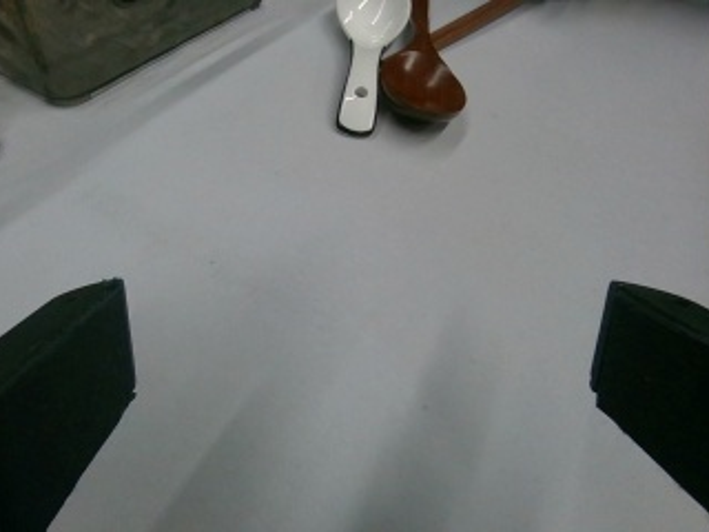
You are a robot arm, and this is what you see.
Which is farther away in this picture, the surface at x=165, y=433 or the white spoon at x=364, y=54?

the white spoon at x=364, y=54

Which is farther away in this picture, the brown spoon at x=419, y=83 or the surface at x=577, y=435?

the brown spoon at x=419, y=83

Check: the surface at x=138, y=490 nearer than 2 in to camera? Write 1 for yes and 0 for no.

0

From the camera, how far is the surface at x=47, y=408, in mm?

62 mm

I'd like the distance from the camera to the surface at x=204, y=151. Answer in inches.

7.5 in

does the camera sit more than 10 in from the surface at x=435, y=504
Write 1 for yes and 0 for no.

0

